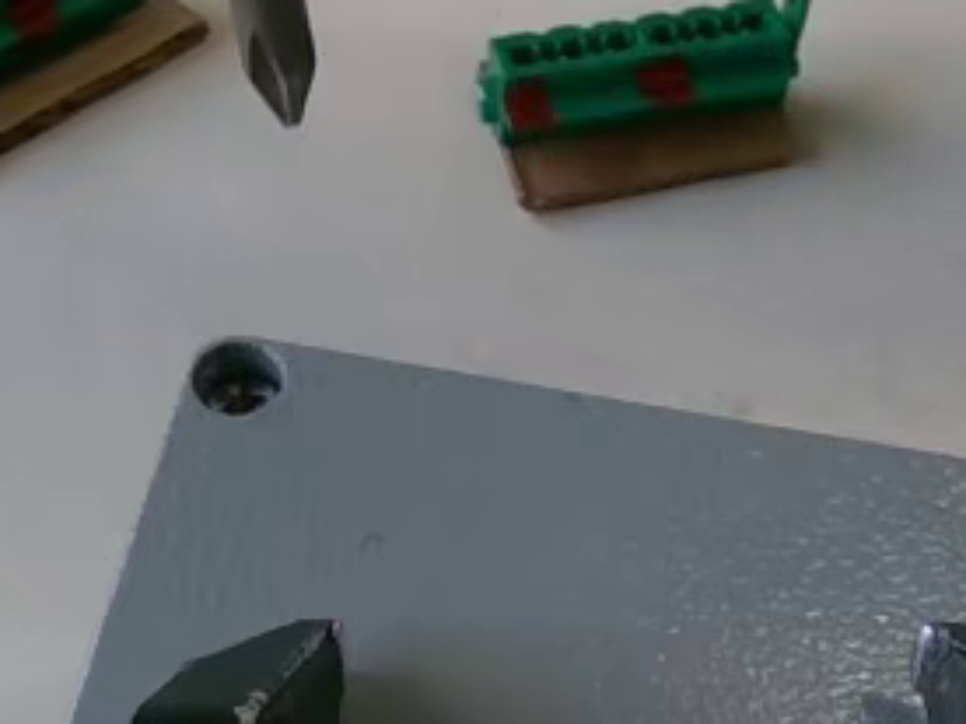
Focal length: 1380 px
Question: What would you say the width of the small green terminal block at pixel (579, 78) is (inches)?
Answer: 0.5

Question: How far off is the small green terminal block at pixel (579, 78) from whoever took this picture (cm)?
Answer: 19.3

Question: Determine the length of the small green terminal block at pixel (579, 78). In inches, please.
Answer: 1.8

